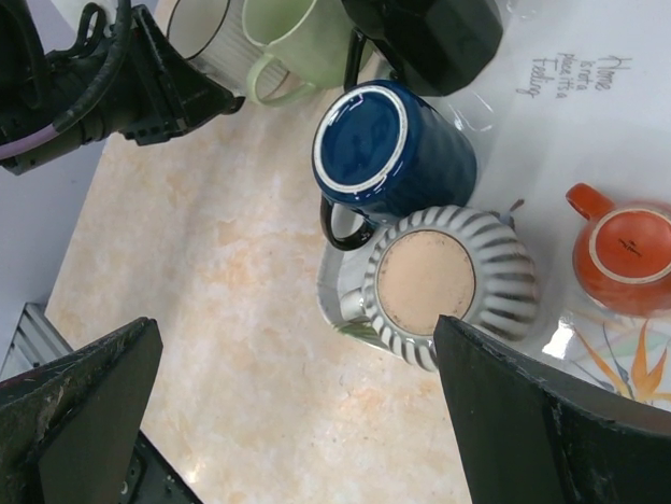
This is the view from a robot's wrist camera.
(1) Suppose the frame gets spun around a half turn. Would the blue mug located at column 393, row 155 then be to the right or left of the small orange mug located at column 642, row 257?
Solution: Right.
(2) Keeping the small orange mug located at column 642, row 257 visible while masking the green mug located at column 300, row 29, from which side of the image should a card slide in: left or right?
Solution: Left.
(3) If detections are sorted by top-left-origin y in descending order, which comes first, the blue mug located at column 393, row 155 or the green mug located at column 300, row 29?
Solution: The blue mug.
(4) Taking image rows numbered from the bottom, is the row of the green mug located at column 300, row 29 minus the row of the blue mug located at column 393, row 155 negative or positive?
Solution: Positive.
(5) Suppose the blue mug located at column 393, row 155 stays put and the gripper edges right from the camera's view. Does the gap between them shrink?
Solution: Yes.
